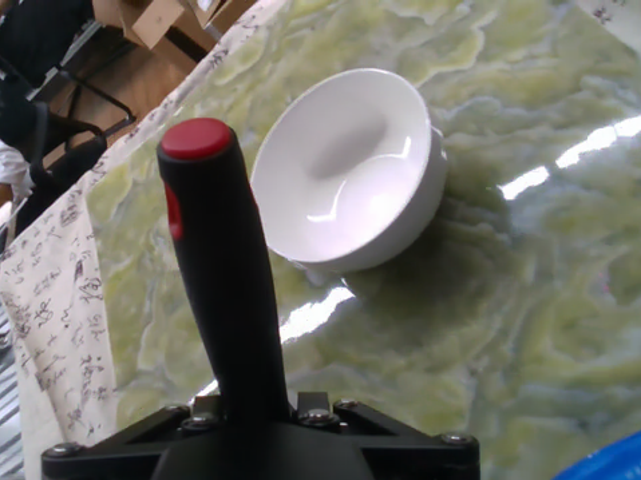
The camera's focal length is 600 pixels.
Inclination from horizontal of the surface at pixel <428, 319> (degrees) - 0 deg
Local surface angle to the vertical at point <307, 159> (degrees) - 27 deg
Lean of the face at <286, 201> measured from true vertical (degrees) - 26 deg
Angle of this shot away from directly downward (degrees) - 42 deg
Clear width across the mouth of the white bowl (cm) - 17.3 centimetres
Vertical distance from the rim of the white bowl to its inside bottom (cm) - 7.2 centimetres
